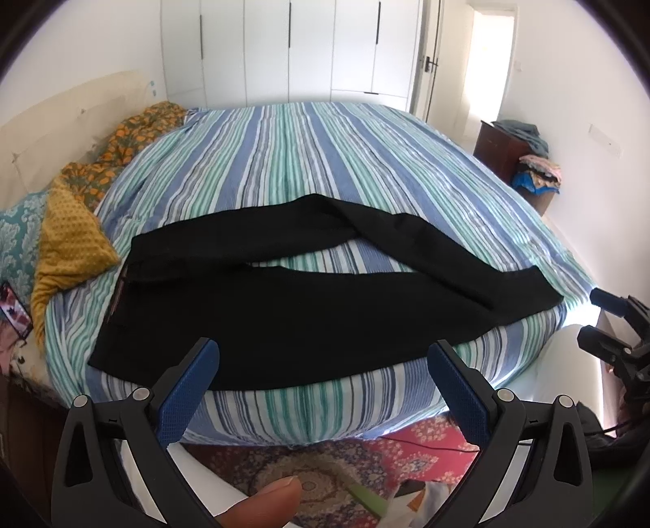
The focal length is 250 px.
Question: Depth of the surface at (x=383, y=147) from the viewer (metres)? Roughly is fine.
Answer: Roughly 0.83 m from the viewpoint.

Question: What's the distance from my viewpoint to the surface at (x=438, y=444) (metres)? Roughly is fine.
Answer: Maybe 0.56 m.

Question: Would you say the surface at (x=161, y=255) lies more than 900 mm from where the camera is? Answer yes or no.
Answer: No

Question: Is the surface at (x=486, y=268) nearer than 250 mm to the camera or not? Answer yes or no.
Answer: No

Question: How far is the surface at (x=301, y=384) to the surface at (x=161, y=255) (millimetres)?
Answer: 368 mm or so.

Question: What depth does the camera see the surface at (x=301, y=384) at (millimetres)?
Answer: Around 278 mm.

